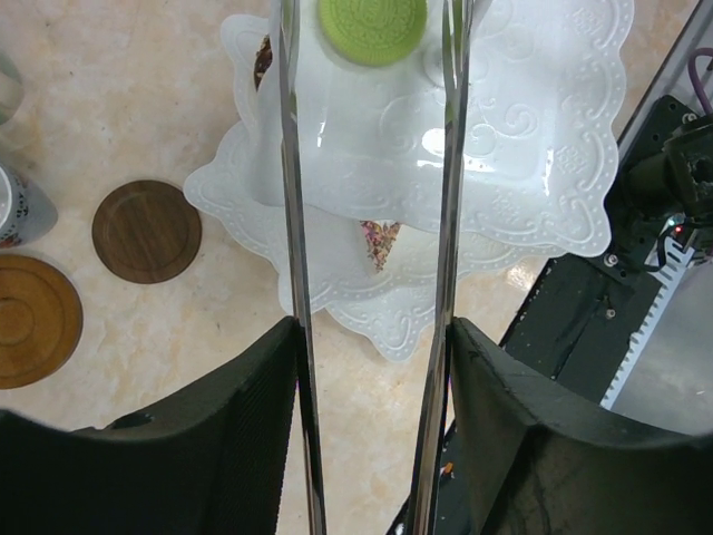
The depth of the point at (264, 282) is 44 centimetres.
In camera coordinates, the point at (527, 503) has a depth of 7 centimetres.
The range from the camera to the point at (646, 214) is 46 centimetres.
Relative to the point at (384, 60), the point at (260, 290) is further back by 24 centimetres.
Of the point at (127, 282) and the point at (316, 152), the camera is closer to the point at (316, 152).
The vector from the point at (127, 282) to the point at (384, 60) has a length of 33 centimetres.
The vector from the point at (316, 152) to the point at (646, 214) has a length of 40 centimetres.
